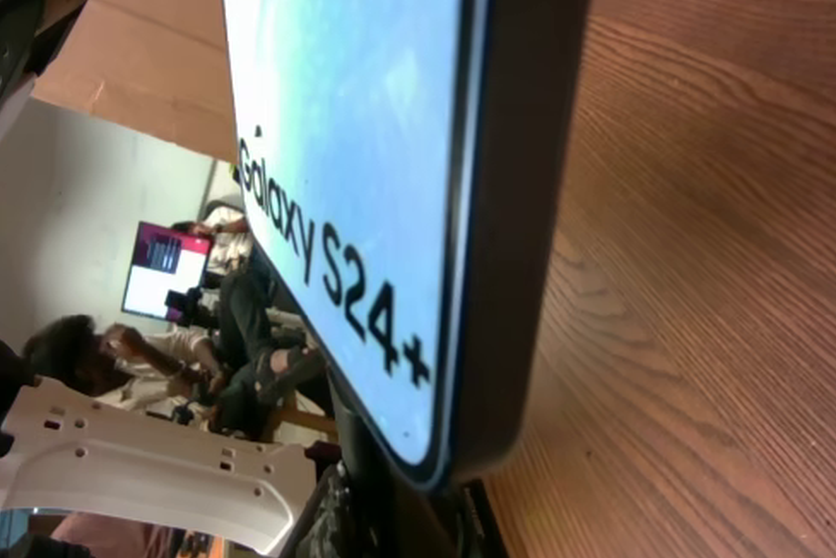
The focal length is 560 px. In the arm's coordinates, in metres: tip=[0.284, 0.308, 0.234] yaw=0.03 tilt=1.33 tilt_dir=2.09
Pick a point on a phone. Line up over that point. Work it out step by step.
Phone: pixel (407, 81)
Spot straight below the gripper: right of the picture
Error right in the picture ≈ 0.067 m, after correcting for the viewing angle (in raw pixels, the point is left of the landing spot)
Error up in the picture ≈ 0.009 m
Picture right, in the arm's axes = (cos(yaw), sin(yaw)) = (cos(0.03), sin(0.03)) = (1.000, 0.030)
Picture up, in the arm's axes = (-sin(yaw), cos(yaw)) = (-0.030, 1.000)
Move = error right · picture right + error up · picture up = 0.067 · (1.000, 0.030) + 0.009 · (-0.030, 1.000) = (0.067, 0.011) m
Target = tip + move = (0.284, 0.308) + (0.067, 0.011) = (0.351, 0.319) m
Distance to move = √(0.067² + 0.011²) = 0.068 m
Lined up to begin with (within 0.02 m)? 0.068 ≥ 0.02, so no
